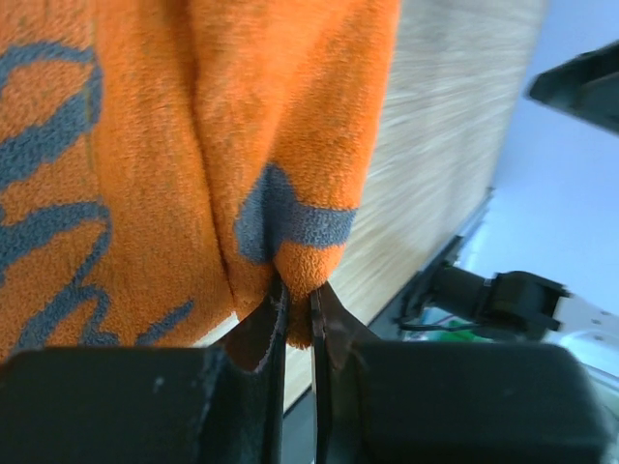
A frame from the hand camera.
1. What distance is pixel (27,386) from the camera at, in centimetres?
about 3.1 cm
2. Which lies at a shorter distance from the camera: pixel (498,180) or the orange towel located at (193,145)?
the orange towel located at (193,145)
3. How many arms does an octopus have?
An octopus has eight arms.
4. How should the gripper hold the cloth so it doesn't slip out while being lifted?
Pinch a thick fold firmly
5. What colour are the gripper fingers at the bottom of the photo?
The gripper fingers are black.
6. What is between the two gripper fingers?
A folded part of the patterned cloth is between the gripper fingers.
7. How far away does pixel (42,185) sit from the point where this was shot, in centimetres?
about 9.2 cm
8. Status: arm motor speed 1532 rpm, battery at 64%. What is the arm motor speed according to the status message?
The arm motor speed is 1532 rpm.
9. Tell me how far it is between pixel (186,213) and the orange towel located at (193,145). Measure in centimetres.
about 2.2 cm
